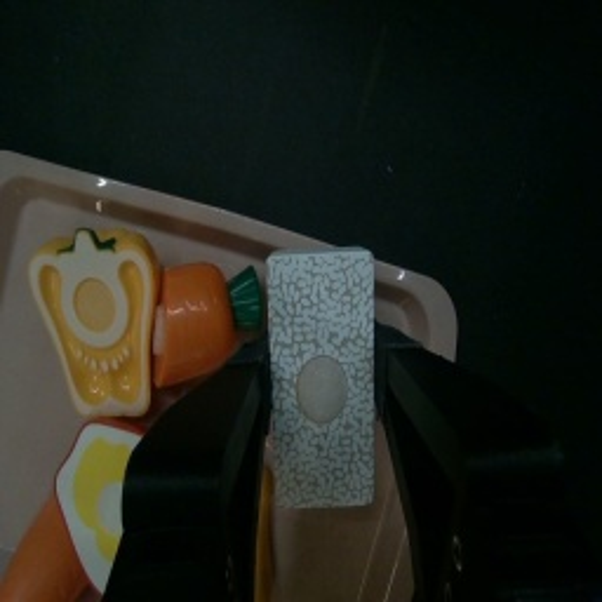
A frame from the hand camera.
The distance between the lens and the surface at (276, 144) is 171 mm.
The estimated depth of the surface at (3, 346) from the camera is 170 mm.
From the lens, the surface at (163, 111) is about 171 mm away.
The picture puts the surface at (34, 106) at a depth of 173 mm.
In camera coordinates, the surface at (497, 116) has a depth of 170 mm.
